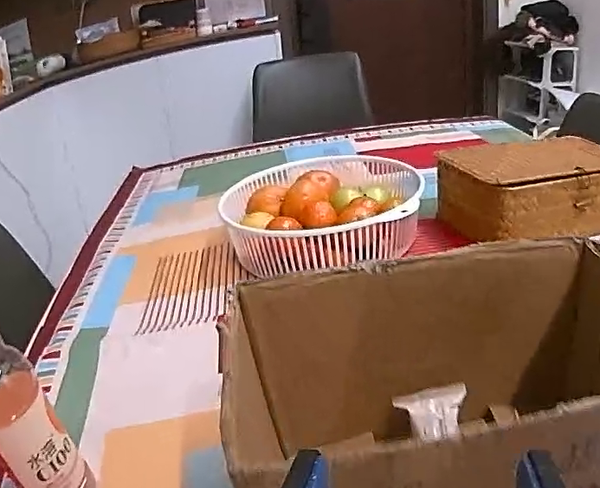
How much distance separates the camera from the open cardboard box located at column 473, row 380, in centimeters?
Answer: ~34.4cm
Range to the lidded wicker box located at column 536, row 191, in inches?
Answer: ~21.9in
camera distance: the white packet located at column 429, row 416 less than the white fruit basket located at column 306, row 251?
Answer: Yep
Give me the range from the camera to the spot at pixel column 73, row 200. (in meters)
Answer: ~1.941m
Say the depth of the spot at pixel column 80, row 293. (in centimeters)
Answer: ~66.1cm
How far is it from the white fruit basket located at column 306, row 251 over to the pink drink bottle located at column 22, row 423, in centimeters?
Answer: ~33.7cm
